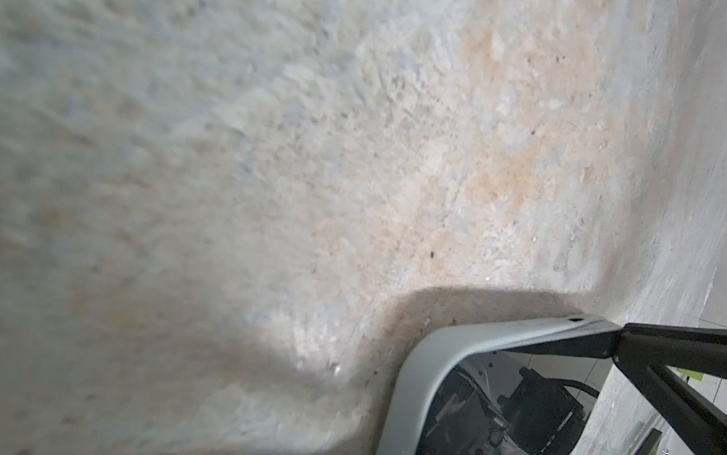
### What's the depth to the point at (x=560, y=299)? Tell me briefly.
Measured from the camera, the point at (x=560, y=299) is 15.1 cm away.

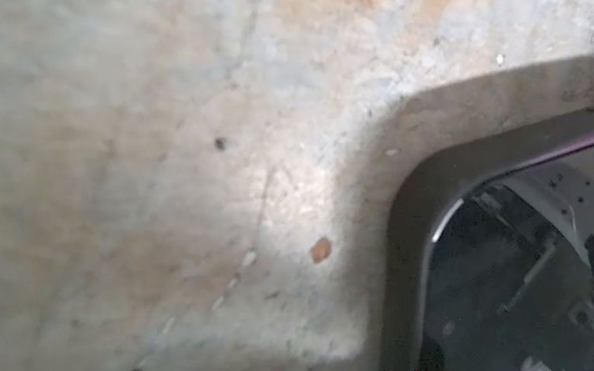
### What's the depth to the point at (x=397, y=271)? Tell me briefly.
Measured from the camera, the point at (x=397, y=271) is 9.0 cm away.

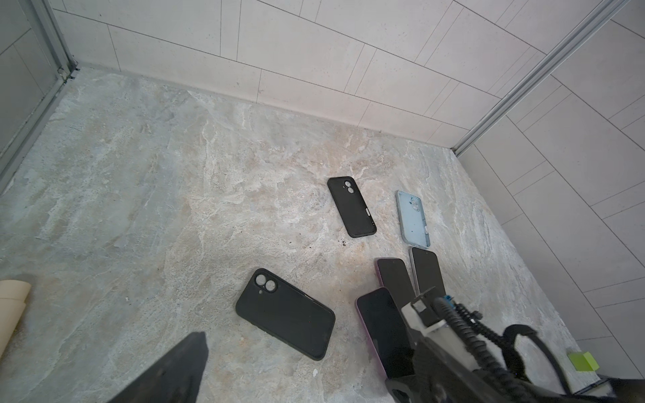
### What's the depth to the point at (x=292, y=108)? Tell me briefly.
Measured from the camera, the point at (x=292, y=108) is 66.5 cm away.

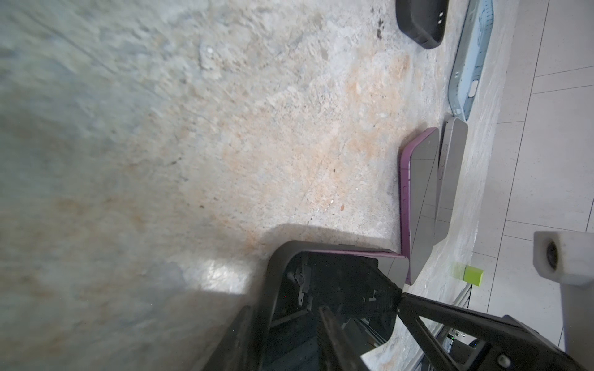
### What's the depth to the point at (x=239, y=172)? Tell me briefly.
Measured from the camera, the point at (x=239, y=172) is 8.4 cm away.

